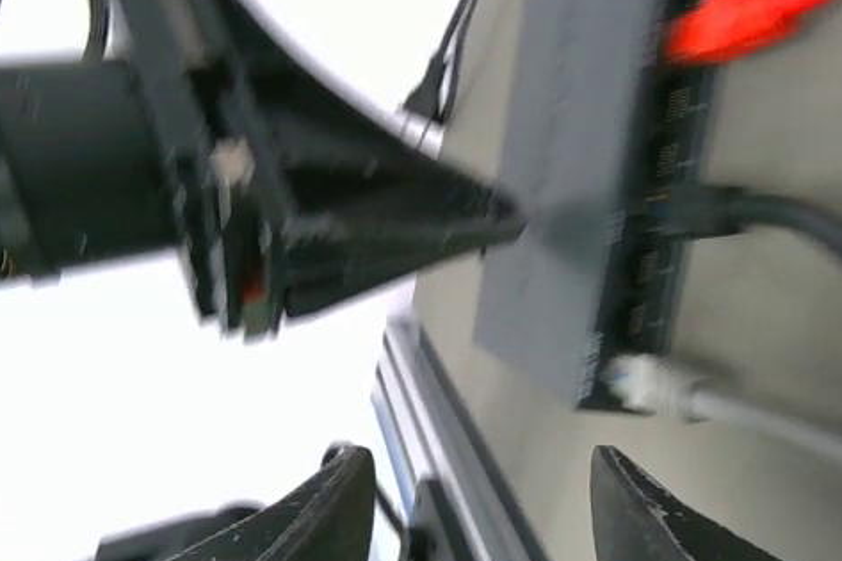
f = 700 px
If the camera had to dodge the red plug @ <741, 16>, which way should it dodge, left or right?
left
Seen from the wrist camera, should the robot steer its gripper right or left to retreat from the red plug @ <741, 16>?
left
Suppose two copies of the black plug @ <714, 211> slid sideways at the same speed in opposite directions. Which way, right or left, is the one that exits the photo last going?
left
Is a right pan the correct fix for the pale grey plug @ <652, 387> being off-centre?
yes
